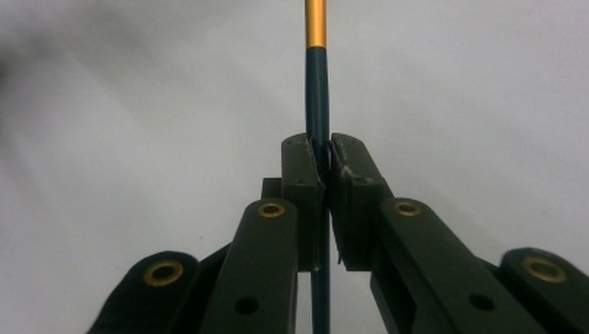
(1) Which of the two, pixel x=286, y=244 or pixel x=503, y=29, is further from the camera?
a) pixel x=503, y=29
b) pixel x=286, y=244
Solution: a
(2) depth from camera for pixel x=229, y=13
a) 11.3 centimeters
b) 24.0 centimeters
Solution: b
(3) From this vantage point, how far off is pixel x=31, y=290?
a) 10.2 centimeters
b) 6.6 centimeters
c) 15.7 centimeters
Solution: c
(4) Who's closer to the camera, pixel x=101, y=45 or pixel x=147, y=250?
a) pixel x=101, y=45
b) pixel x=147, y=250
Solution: b
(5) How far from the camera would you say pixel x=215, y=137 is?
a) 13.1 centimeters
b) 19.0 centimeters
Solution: b
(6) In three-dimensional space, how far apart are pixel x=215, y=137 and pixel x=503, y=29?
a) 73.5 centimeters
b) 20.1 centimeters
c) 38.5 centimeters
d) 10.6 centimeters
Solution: b
